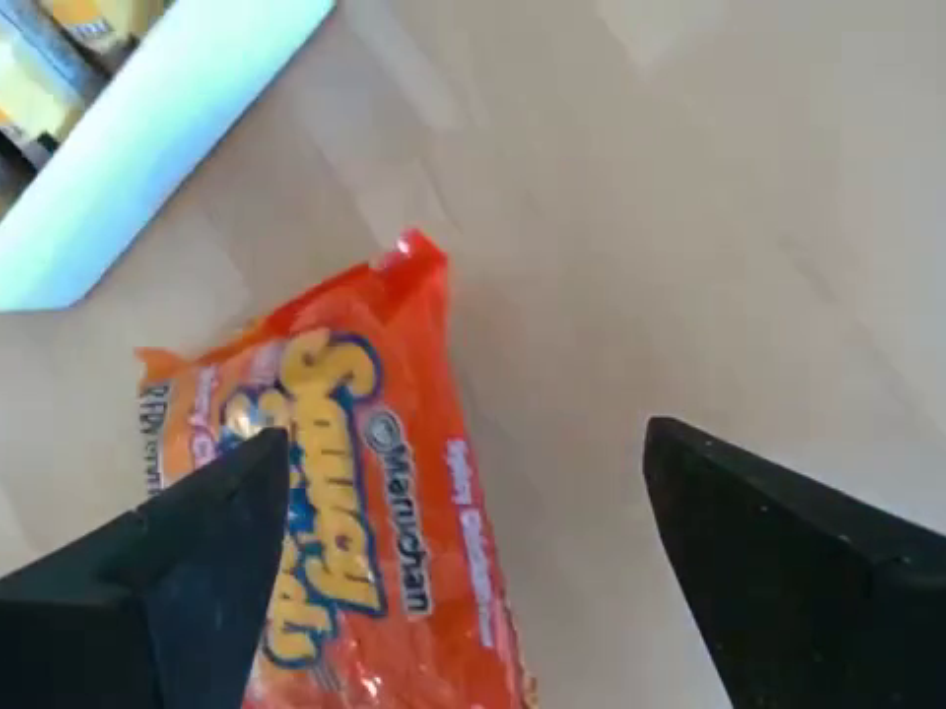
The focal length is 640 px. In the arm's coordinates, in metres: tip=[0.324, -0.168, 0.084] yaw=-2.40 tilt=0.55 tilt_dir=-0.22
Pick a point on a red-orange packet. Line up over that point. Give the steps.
Red-orange packet: pixel (389, 629)
Going straight down, the gripper lands at: (531, 437)
Gap right in the image ≈ -0.027 m
Gap up in the image ≈ -0.043 m
Image right, in the arm's axes = (cos(yaw), sin(yaw)) = (cos(-2.40), sin(-2.40)) = (-0.737, -0.675)
Image up, in the arm's axes = (-sin(yaw), cos(yaw)) = (0.675, -0.737)
Move = gap right × image right + gap up × image up = -0.027 × (-0.737, -0.675) + (-0.043) × (0.675, -0.737) = (-0.009, 0.050) m
New position = tip + move = (0.324, -0.168) + (-0.009, 0.050) = (0.315, -0.118) m
Length of the move = √((-0.009)² + 0.050²) = 0.051 m
Lined up to begin with (within 0.02 m)? 0.051 ≥ 0.02, so no
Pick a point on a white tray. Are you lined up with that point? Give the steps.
White tray: pixel (217, 48)
Going straight down, the gripper lands at: (531, 437)
Gap right in the image ≈ -0.081 m
Gap up in the image ≈ 0.113 m
Image right, in the arm's axes = (cos(yaw), sin(yaw)) = (cos(-2.40), sin(-2.40)) = (-0.737, -0.675)
Image up, in the arm's axes = (-sin(yaw), cos(yaw)) = (0.675, -0.737)
Move = gap right × image right + gap up × image up = -0.081 × (-0.737, -0.675) + 0.113 × (0.675, -0.737) = (0.136, -0.029) m
New position = tip + move = (0.324, -0.168) + (0.136, -0.029) = (0.460, -0.197) m
Length of the move = √(0.136² + (-0.029)²) = 0.139 m
Lined up (within 0.02 m)? 0.139 ≥ 0.02, so no
